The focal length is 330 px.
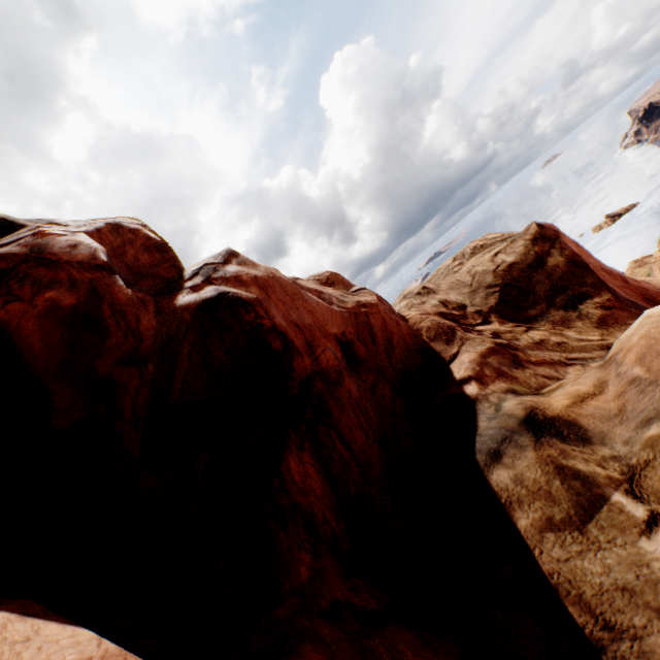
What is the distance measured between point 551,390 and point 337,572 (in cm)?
552

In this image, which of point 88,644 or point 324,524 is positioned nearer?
point 88,644

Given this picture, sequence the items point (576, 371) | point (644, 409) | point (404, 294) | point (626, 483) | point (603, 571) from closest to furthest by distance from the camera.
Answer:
point (603, 571)
point (626, 483)
point (644, 409)
point (576, 371)
point (404, 294)

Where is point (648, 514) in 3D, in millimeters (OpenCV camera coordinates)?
(3824, 2213, 3967)

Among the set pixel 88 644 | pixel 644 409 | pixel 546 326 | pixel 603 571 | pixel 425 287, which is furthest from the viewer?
pixel 425 287

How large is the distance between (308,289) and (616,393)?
736 centimetres

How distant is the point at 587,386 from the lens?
19.6ft

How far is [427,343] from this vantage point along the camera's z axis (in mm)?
9992

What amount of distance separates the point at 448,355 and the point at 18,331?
29.3 feet

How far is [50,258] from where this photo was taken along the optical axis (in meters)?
4.76

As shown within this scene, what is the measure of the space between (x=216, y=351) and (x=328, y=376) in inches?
95.7

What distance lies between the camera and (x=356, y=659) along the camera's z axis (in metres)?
3.02

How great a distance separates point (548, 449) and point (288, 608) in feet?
13.8

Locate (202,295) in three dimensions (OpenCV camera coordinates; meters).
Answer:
(-2.21, -0.60, 5.73)

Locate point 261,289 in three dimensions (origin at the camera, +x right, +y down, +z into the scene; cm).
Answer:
(-139, -83, 669)

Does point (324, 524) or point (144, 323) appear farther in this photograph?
point (144, 323)

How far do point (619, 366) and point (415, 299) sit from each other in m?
9.49

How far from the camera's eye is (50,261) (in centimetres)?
470

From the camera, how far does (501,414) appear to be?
6.24 metres

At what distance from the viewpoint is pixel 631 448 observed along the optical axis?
4609 millimetres

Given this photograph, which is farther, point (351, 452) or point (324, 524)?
point (351, 452)

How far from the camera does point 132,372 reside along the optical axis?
487 centimetres

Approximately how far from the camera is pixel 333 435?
562 cm
